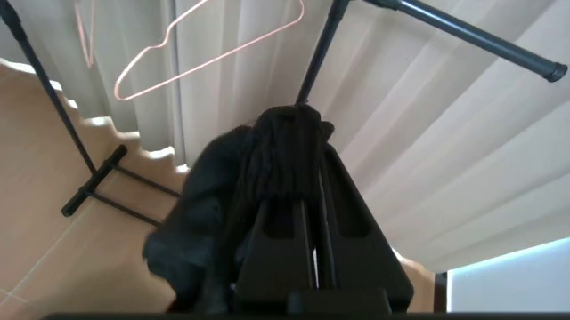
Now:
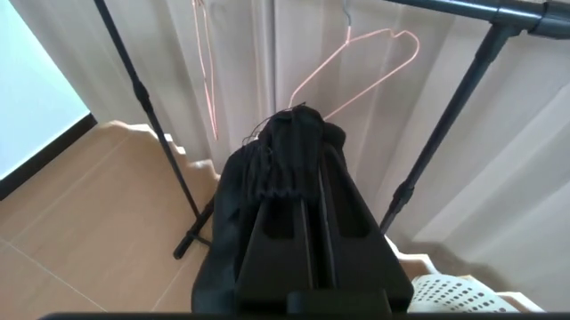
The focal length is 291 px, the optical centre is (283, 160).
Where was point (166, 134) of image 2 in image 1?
[53, 81]
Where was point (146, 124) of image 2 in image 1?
[30, 65]
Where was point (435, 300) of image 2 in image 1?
hidden
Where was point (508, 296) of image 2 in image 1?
hidden
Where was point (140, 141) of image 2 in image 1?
[24, 84]
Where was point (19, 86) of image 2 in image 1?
out of view
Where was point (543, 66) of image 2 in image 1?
[400, 43]
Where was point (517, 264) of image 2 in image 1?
[384, 216]
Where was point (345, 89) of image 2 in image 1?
[246, 46]
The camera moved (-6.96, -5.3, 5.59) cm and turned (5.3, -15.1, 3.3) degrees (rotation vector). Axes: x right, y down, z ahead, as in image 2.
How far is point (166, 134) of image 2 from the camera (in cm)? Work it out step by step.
Same point in image 1: (53, 81)
Lens distortion: small
Corrected for the turn = (53, 81) rotated by (-5.3, 15.1, -3.3) degrees = (158, 128)
Shift in x = 158 − 166 = -8 px, too small to triangulate
Estimated depth ≈ 157.9 cm
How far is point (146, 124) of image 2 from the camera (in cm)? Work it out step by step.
Same point in image 1: (30, 65)
Lens distortion: small
Corrected for the turn = (30, 65) rotated by (-5.3, 15.1, -3.3) degrees = (142, 117)
Shift in y = 117 − 124 = -7 px, too small to triangulate
Estimated depth ≈ 170.1 cm
